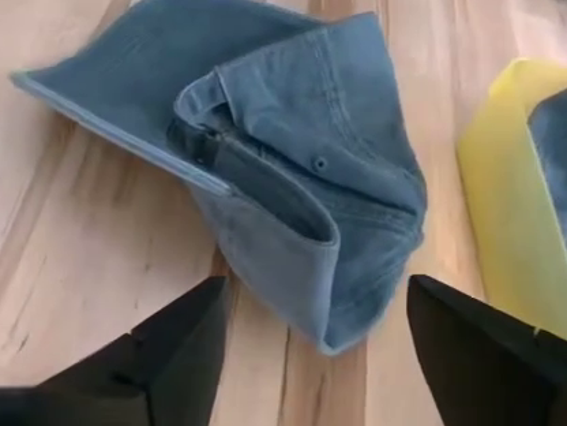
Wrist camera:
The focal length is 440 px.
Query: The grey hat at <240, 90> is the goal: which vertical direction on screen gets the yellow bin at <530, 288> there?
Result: Up
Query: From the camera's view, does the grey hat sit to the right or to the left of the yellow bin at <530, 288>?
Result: Left
